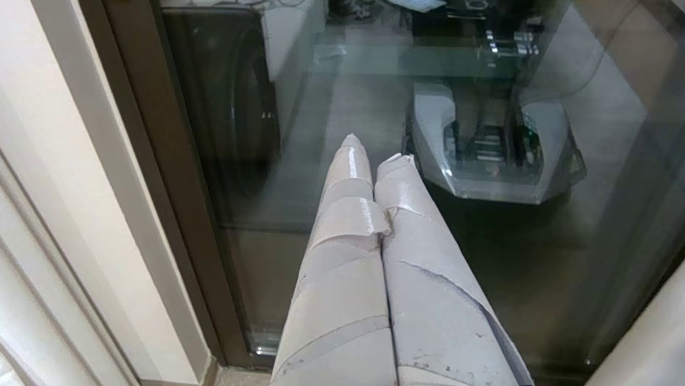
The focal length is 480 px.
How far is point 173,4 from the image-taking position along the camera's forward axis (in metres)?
0.670

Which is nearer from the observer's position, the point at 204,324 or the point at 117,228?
the point at 117,228

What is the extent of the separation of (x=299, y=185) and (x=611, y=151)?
539mm

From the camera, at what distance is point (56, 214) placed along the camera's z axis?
791mm

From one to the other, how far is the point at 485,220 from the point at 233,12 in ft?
1.920

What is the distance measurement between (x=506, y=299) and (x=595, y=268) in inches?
7.87

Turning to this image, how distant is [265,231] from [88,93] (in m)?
0.437

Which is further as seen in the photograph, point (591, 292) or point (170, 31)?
point (591, 292)

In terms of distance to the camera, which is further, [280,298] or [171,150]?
[280,298]

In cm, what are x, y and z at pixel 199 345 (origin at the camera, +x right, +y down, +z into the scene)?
(-37.0, 39.6, 120.7)

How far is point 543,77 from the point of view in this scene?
0.721 m

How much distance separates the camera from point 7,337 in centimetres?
77.3

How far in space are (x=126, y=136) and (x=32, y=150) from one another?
5.46 inches

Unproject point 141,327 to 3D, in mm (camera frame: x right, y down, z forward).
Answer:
(-443, 299, 1030)

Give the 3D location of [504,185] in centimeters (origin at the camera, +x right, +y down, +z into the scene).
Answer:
(29.1, -1.2, 86.6)

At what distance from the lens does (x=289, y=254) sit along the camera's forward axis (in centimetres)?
103.6

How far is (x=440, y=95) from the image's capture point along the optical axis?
2.458 ft

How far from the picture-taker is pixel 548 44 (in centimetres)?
68.9

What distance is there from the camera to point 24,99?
64.2 cm

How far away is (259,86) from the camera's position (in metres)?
0.757

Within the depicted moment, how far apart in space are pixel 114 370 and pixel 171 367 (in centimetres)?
14.5
